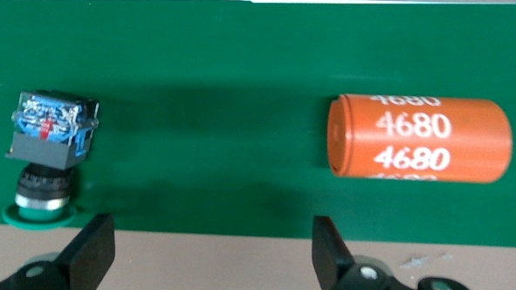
[request] After a horizontal flip of this photo, the gripper would be on which side of the orange cylinder at column 382, row 137: right or left?
[reply] Right.
[request] If I flick the orange cylinder at column 382, row 137 sideways toward whichever left-or-right border of the image is closest, does it go left or right?
[reply] Right.
